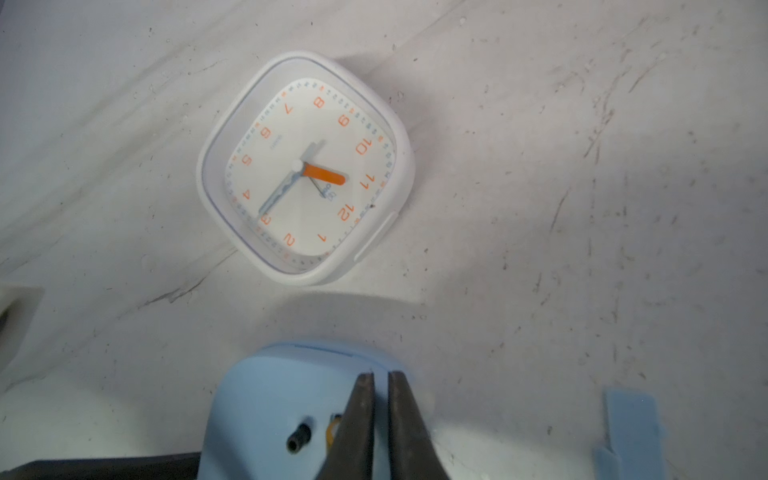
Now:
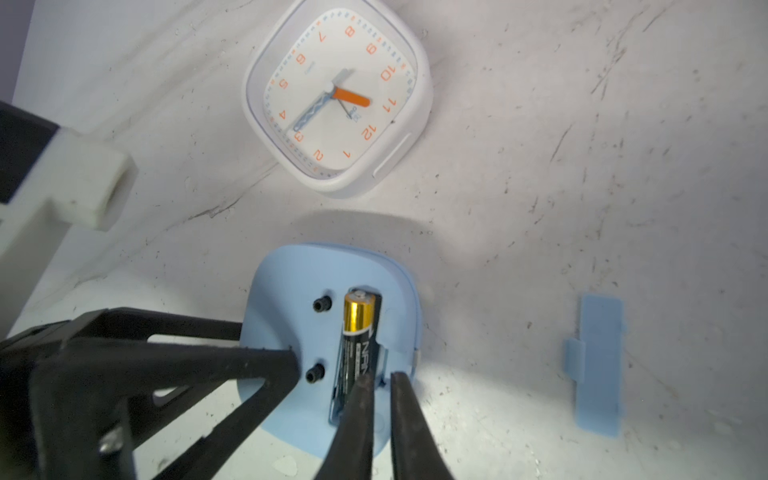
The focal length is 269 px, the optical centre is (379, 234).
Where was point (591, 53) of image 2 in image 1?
[578, 114]
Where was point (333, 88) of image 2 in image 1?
[302, 165]
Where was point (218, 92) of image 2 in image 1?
[180, 159]
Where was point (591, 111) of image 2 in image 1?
[587, 176]
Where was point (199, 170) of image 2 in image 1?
[157, 247]
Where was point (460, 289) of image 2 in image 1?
[463, 386]
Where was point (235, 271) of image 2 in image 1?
[197, 368]
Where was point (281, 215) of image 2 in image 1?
[252, 299]
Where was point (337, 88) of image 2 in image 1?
[308, 164]
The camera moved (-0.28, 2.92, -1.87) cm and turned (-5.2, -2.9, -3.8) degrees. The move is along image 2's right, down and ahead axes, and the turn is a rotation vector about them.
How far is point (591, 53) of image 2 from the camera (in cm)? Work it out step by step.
In image 1: (578, 114)
Lens distortion: small, but non-square pixels can throw off triangulation
Depth by eye ≈ 14.1 cm
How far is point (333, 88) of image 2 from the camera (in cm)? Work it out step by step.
In image 1: (302, 165)
Lens distortion: small, but non-square pixels can throw off triangulation
Depth by eye ≈ 14.3 cm
